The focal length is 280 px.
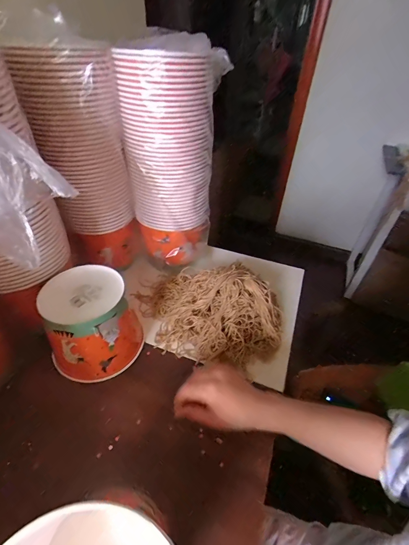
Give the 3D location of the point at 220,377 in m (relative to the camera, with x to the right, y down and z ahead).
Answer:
(0.020, 0.131, 0.347)

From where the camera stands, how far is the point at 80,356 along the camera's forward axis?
43.6cm

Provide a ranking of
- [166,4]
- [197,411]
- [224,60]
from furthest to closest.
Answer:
[166,4] → [224,60] → [197,411]

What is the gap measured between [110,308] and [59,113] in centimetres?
31.0

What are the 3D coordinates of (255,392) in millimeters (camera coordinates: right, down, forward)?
(65, 152, 354)

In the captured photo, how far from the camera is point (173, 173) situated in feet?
1.668

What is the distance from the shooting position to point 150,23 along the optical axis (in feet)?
2.362

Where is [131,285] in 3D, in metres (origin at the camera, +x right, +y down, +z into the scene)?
(-0.173, 0.031, 0.660)

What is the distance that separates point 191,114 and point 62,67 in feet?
0.633

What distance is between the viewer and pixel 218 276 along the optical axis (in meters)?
0.566

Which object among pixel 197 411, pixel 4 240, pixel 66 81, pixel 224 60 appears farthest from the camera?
pixel 224 60

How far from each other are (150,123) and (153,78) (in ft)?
0.202

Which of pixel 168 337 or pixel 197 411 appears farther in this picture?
pixel 168 337

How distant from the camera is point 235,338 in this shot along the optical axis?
496 millimetres

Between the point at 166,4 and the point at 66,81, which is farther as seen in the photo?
the point at 166,4

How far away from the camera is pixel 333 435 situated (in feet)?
1.148

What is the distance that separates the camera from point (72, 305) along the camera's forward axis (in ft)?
1.430

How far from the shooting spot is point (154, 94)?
427 millimetres

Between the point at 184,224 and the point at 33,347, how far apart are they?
35.4 centimetres

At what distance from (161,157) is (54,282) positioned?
28.1 centimetres

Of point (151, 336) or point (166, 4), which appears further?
point (166, 4)

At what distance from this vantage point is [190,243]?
640 mm

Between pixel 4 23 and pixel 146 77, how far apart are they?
21.4 centimetres
